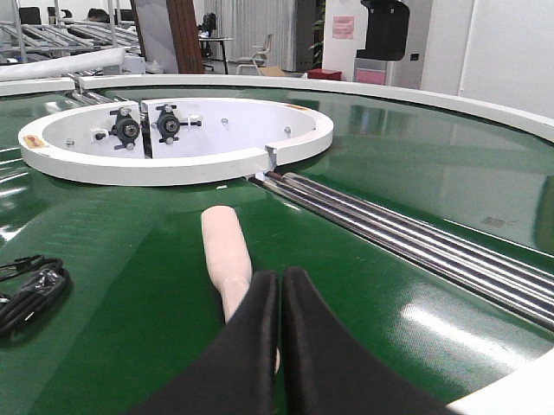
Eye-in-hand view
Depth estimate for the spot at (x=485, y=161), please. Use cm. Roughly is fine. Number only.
84
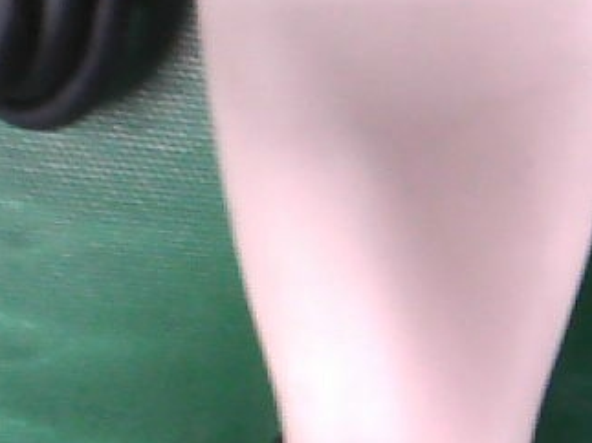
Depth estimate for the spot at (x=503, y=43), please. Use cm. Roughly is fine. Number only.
8
